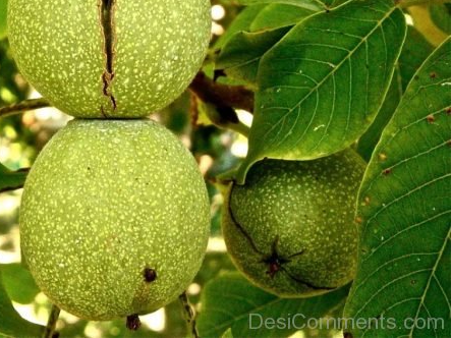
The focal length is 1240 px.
If I drew a straight line from the green leaf near (325, 80) to the surface at (319, 206), how long would it be? A rough figure will do.
Approx. 4 centimeters.
If I drew a straight line from the green walnut near (108, 19) to the surface at (141, 137), how long would it be? A rough figure will do.
Approx. 3 centimeters.
How far does the surface at (141, 137) lie from the point of view of this shot? A rough figure will do.
Approx. 29 centimeters.
